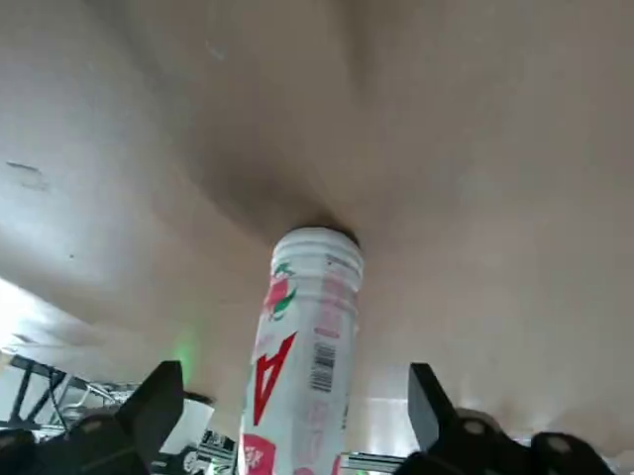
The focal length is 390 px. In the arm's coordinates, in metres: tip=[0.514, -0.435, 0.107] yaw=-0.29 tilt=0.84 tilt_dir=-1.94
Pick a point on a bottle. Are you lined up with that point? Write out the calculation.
Bottle: pixel (302, 336)
Going straight down, the gripper lands at: (323, 168)
Error right in the picture ~ -0.006 m
Error up in the picture ~ -0.054 m
Picture right, in the arm's axes = (cos(yaw), sin(yaw)) = (cos(-0.29), sin(-0.29)) = (0.958, -0.286)
Picture up, in the arm's axes = (-sin(yaw), cos(yaw)) = (0.286, 0.958)
Move = error right * picture right + error up * picture up = -0.006 * (0.958, -0.286) + (-0.054) * (0.286, 0.958) = (-0.021, -0.050) m
New position = tip + move = (0.514, -0.435) + (-0.021, -0.050) = (0.493, -0.485) m
Length of the move = sqrt((-0.021)**2 + (-0.050)**2) = 0.054 m
Lined up (within 0.02 m)? 0.054 >= 0.02, so no
